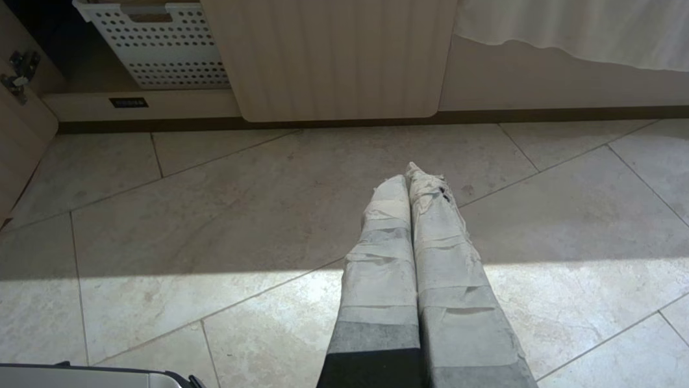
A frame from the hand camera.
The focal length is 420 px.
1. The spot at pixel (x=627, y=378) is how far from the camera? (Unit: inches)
23.7 inches.
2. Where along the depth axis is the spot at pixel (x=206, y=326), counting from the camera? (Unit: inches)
27.6 inches.
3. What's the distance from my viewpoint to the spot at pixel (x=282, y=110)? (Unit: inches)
34.2 inches.
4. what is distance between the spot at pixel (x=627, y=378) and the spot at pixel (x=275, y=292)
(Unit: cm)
58.8 centimetres.
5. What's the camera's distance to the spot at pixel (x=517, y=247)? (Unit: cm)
73.7 centimetres.
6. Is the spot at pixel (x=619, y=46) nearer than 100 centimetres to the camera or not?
Yes.
